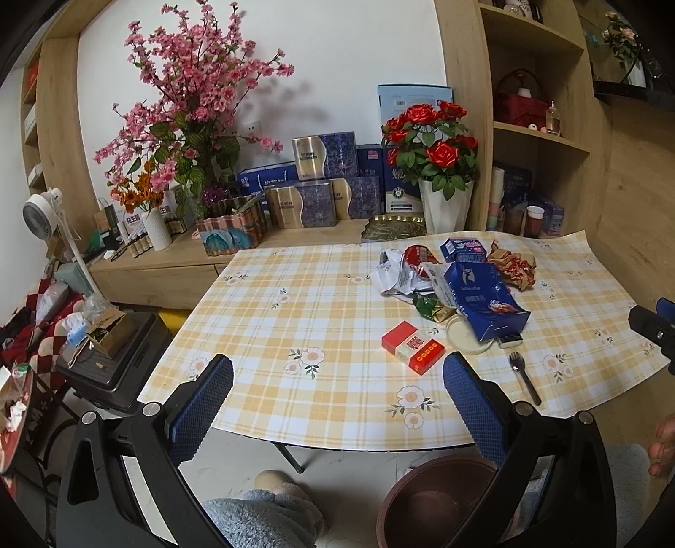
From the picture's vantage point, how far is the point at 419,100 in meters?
0.71

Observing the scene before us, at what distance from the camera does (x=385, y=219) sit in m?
0.91

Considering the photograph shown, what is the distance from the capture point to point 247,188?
97.3 centimetres

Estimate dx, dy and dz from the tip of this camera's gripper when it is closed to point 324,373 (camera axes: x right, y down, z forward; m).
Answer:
(-0.018, 0.109, 0.254)

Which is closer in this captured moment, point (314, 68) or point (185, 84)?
point (185, 84)

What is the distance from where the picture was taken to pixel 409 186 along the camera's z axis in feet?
2.92

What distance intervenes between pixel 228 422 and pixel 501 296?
0.51 metres

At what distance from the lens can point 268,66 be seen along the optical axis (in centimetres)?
62.8

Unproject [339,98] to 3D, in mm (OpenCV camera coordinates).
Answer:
(14, -696, 814)

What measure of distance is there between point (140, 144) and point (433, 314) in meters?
1.09

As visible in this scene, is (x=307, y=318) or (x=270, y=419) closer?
(x=270, y=419)

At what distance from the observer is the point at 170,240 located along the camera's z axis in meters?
1.03

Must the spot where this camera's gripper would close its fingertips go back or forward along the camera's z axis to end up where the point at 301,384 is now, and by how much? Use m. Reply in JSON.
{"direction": "forward", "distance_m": 0.239}

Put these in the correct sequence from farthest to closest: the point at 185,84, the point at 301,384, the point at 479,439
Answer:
1. the point at 185,84
2. the point at 301,384
3. the point at 479,439

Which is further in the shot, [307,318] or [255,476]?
[255,476]

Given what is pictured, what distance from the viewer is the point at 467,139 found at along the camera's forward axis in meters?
0.58

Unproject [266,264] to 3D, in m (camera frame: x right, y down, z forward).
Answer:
(-0.185, -0.043, 0.681)

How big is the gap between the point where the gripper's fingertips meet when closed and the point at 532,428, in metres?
0.10

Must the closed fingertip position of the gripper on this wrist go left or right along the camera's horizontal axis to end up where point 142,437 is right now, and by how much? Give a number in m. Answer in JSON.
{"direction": "left", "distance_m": 0.056}

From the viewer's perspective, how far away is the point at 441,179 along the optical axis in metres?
0.58

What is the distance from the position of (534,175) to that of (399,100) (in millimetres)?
655

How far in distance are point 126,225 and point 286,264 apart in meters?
1.23

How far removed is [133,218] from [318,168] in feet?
3.67

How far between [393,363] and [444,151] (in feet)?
1.64

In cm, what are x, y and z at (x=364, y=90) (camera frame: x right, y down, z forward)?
(10.9, -71.5, 78.2)

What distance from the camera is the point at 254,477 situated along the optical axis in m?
0.61

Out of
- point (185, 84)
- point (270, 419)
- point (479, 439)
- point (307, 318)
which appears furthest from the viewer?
point (185, 84)
